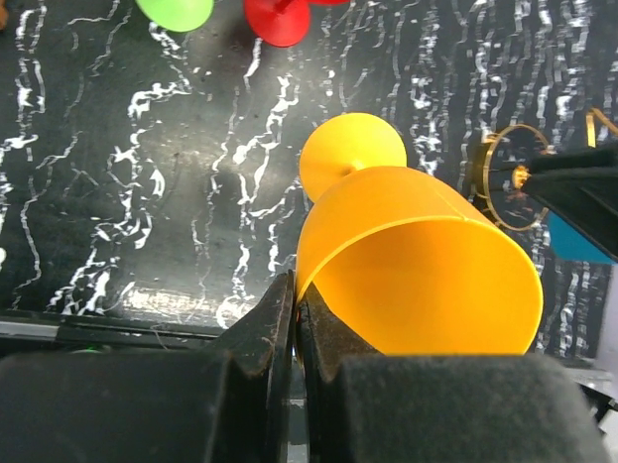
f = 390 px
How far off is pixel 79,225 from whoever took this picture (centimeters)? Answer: 34.6
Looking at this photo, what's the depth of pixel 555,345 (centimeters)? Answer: 67.3
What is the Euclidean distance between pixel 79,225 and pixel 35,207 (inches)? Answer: 1.5
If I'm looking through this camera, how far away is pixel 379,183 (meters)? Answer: 0.134
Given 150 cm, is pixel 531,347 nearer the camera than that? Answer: Yes
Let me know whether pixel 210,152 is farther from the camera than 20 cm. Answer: Yes
